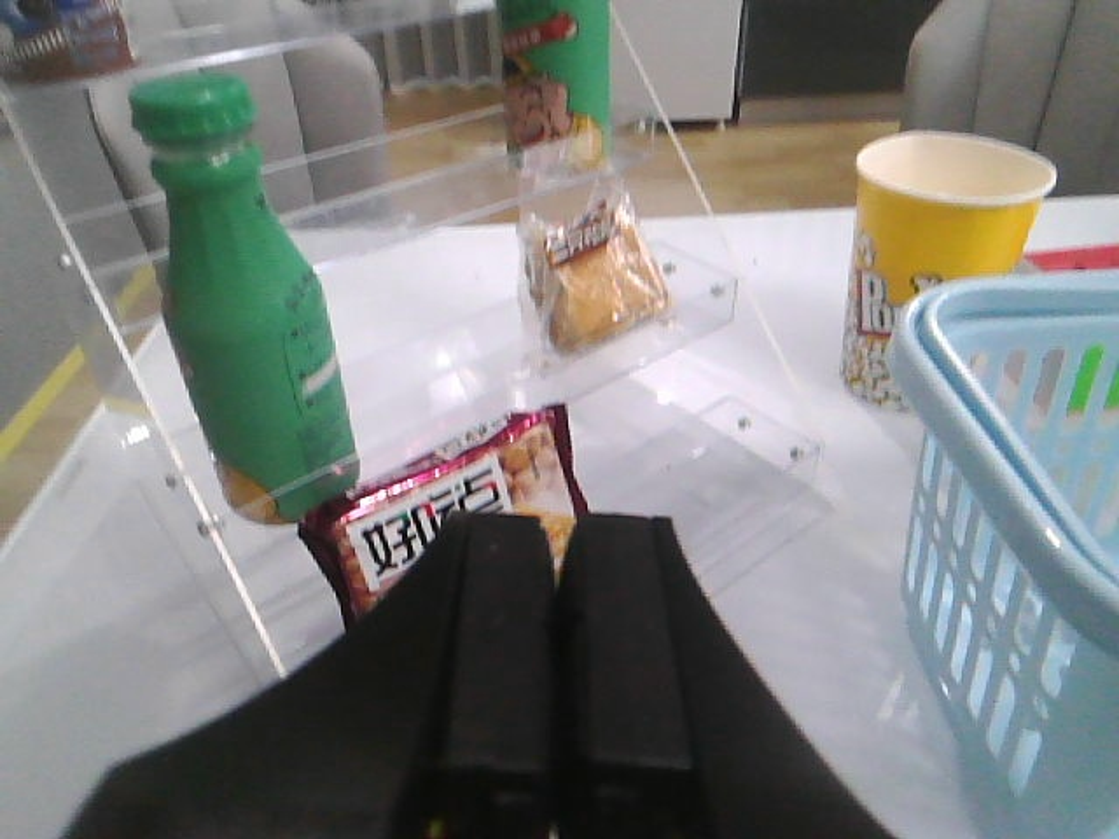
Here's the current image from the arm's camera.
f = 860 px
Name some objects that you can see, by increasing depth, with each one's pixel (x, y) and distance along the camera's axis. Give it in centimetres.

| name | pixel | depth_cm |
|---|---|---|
| light blue plastic basket | [1011, 577] | 33.7 |
| green bottle | [245, 315] | 34.8 |
| brown snack package | [362, 540] | 38.2 |
| brown snack package | [90, 39] | 39.6 |
| green can | [556, 53] | 48.3 |
| brown snack package | [591, 278] | 49.3 |
| yellow paper cup | [934, 207] | 52.2 |
| clear acrylic shelf | [735, 481] | 57.8 |

